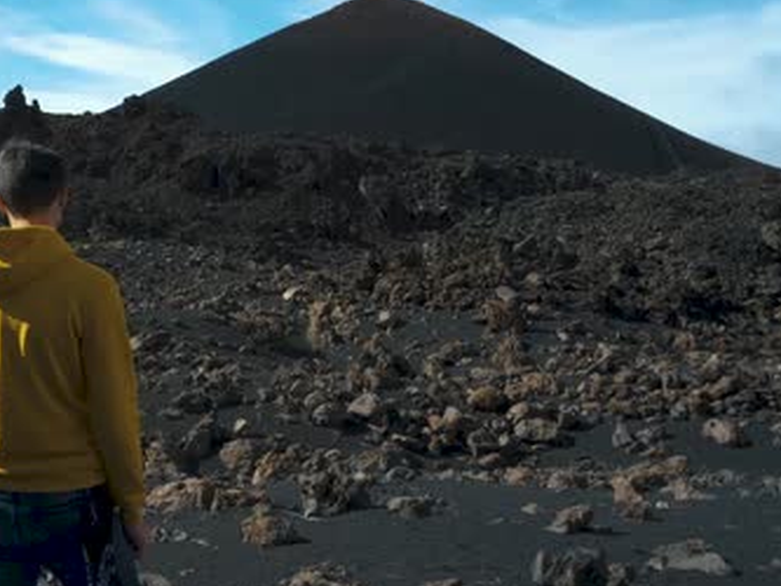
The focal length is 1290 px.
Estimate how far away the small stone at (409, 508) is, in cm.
425.0
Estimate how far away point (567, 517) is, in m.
3.94
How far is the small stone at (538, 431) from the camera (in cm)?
628.9
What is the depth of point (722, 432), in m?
6.17
